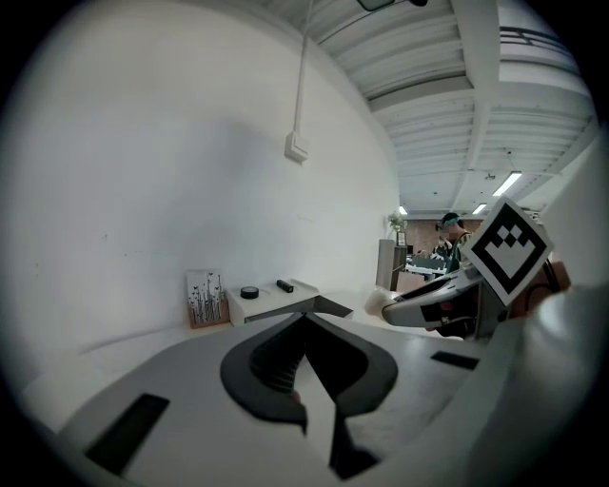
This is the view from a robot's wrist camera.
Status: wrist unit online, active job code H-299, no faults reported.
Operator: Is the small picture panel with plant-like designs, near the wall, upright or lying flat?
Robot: The panel is standing upright.
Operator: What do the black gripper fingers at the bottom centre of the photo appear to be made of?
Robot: Plastic or rubber
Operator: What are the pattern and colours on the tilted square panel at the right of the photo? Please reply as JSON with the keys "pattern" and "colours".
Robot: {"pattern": "blocky geometric marker", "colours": ["black", "white"]}
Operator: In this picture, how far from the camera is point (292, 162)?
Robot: around 0.499 m
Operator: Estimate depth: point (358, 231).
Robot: around 0.885 m
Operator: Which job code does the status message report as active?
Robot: H-299
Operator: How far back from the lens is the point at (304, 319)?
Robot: around 0.100 m
